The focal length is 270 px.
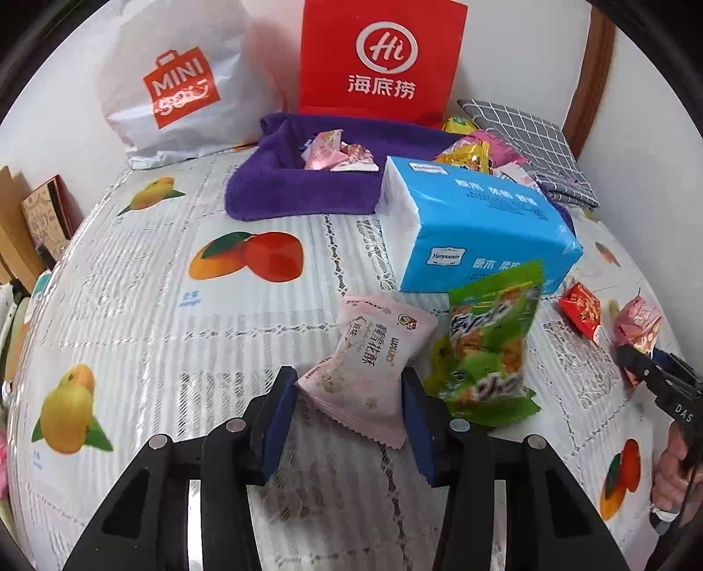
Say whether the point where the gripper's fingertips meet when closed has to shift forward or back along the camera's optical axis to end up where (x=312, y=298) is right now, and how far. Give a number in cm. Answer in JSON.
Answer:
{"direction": "forward", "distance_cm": 3.0}

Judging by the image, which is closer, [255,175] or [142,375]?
[142,375]

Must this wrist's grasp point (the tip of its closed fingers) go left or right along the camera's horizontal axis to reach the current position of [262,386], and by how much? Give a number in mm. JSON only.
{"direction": "left", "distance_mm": 41}

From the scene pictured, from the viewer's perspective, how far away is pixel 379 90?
28.7cm

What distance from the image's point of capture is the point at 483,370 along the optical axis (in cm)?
10.4

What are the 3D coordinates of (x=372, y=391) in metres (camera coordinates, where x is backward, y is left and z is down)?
(-0.108, -0.011, 0.036)

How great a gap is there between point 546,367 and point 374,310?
0.427 ft

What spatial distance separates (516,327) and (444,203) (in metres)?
0.079

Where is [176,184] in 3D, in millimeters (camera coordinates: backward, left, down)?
(-236, 190, -135)

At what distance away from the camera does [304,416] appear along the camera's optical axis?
0.383 feet

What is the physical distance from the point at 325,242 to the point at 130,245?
17.4cm

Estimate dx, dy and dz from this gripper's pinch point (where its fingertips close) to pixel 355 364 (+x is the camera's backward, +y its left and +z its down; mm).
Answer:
(19, -4, -10)

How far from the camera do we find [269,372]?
12.9 centimetres

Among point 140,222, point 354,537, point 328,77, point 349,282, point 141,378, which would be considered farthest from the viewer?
point 328,77

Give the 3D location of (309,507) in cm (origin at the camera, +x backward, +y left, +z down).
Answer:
(-9.0, 1.6, 8.5)

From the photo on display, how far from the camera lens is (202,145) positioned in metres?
0.276

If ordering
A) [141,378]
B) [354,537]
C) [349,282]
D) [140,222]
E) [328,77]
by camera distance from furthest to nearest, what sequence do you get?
[328,77] > [140,222] > [349,282] > [141,378] > [354,537]

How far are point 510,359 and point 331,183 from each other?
0.170m

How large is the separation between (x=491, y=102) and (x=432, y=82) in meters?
0.244

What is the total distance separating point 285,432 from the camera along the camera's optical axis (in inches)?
3.61

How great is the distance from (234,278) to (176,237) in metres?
0.079

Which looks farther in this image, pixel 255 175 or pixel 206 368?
pixel 255 175

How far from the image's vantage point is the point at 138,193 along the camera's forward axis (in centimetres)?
22.6

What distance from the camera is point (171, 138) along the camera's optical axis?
0.793 feet

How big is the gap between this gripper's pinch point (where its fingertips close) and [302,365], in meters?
0.023

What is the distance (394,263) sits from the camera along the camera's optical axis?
17.4 centimetres

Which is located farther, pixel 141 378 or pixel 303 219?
pixel 303 219
